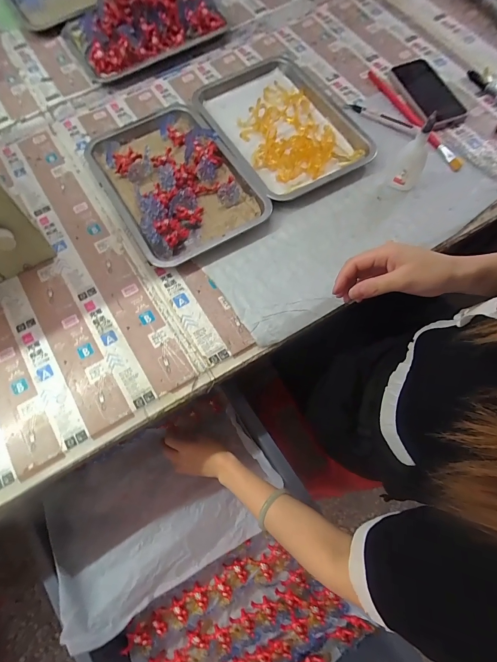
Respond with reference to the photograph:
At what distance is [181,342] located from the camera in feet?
1.35

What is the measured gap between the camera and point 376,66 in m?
0.69

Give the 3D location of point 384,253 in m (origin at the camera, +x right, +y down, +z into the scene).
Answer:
(0.144, -0.076, 0.342)

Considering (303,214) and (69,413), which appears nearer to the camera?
(69,413)

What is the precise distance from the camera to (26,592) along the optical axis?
0.83 meters

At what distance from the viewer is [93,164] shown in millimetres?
549

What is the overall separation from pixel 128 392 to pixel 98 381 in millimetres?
45

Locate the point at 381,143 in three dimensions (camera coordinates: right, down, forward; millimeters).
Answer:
(227, -312, 587)

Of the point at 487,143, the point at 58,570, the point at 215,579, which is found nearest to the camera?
the point at 58,570

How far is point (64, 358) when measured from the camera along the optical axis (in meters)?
0.39

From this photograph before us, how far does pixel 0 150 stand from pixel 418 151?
2.374ft

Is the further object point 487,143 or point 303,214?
point 487,143

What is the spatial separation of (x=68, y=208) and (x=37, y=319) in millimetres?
214

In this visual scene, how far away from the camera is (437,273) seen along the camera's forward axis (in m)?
0.33

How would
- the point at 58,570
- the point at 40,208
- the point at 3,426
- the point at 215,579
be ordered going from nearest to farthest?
1. the point at 3,426
2. the point at 58,570
3. the point at 215,579
4. the point at 40,208

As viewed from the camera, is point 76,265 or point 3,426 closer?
point 3,426

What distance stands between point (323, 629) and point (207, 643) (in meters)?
0.20

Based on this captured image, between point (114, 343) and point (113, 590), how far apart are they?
39.5 cm

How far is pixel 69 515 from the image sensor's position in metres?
0.47

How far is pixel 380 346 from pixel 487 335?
31.0cm

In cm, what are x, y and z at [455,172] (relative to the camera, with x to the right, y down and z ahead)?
(34.2, -25.1, 56.4)

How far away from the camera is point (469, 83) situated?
0.66 metres

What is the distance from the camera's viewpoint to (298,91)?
0.62 metres
